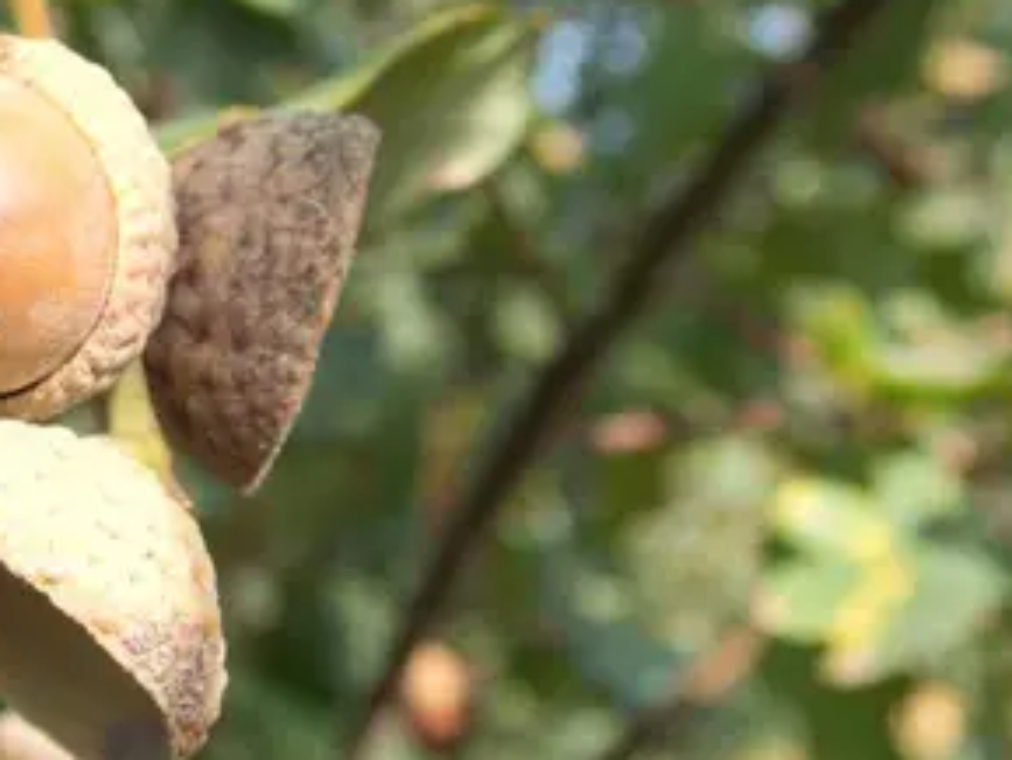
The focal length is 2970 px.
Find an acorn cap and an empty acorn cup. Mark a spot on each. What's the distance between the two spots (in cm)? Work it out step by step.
Acorn cap: at (127, 211), depth ≈ 13.3 cm
Empty acorn cup: at (257, 281), depth ≈ 13.2 cm
Offset across the image ≈ 0.7 cm
Depth offset = 13.3 - 13.2 = 0.1 cm
Straight-line distance = sqrt(offset across the image^2 + depth offset^2) = sqrt(0.7^2 + 0.1^2) = 0.7 cm
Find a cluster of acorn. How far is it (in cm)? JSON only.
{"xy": [22, 506], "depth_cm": 12.5}
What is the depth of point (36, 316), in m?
0.129
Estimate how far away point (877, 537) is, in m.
0.257
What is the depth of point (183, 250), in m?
0.137
